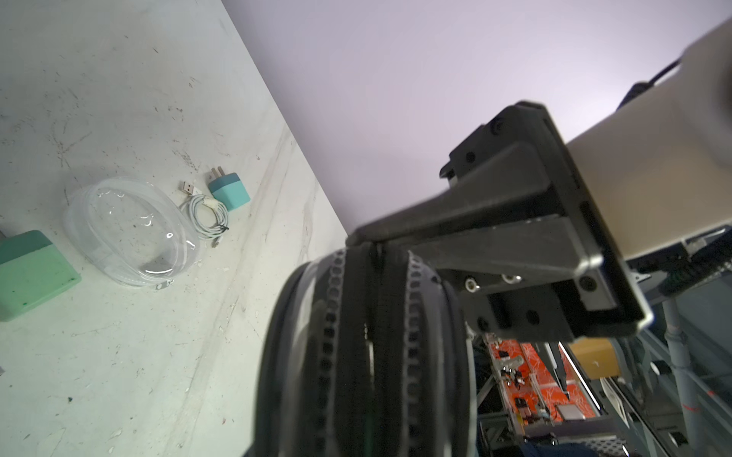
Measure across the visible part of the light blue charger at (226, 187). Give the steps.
Actual span ≈ 4.4 cm
Edge pixels: (213, 195), (240, 179)
Apparent span = √((240 − 213)² + (195 − 179)²) = 31 px
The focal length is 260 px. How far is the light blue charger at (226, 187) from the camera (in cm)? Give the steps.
Distance = focal length × actual span ÷ apparent span = 260 × 4.4 ÷ 31 = 36.9 cm
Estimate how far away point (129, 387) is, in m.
0.223
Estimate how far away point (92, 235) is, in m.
0.232
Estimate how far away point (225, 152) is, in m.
0.431
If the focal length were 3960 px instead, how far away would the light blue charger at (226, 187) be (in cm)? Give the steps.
Distance = focal length × actual span ÷ apparent span = 3960 × 4.4 ÷ 31 = 562.1 cm
